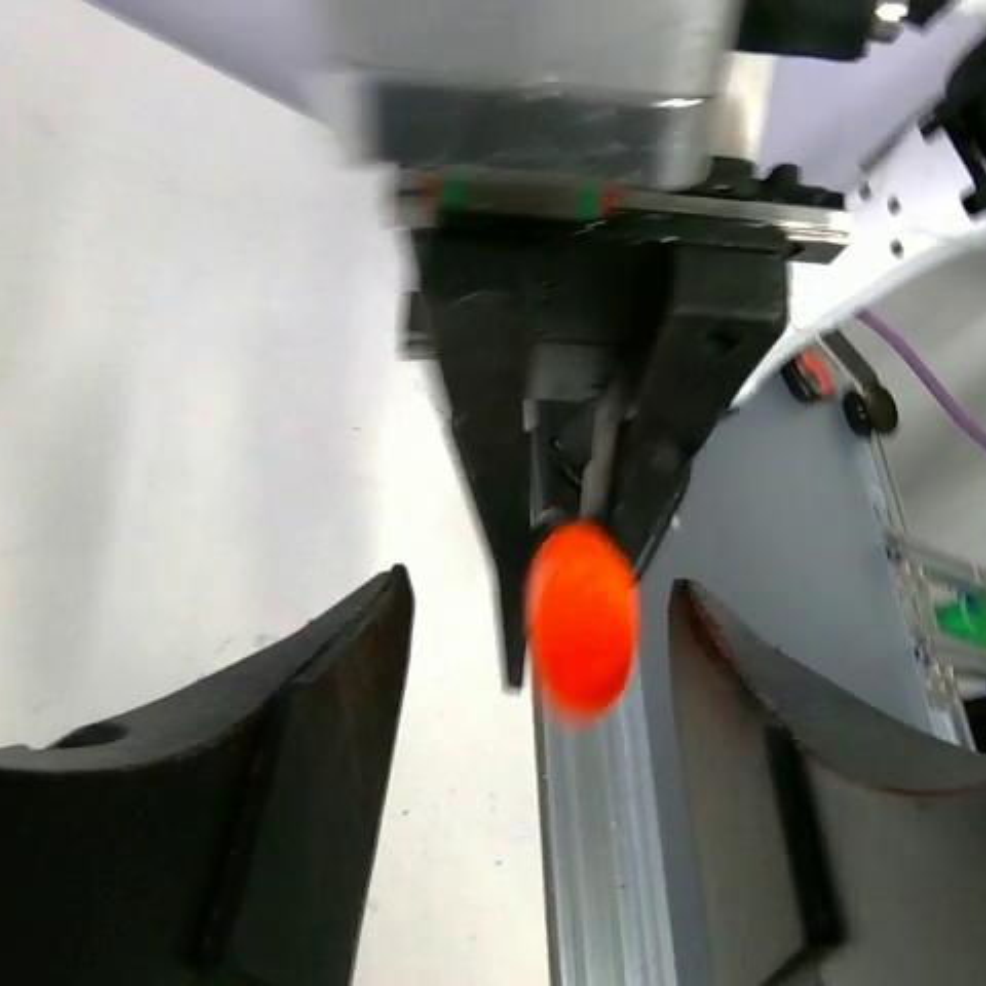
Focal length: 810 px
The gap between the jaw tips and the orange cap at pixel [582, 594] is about 2.5 cm.
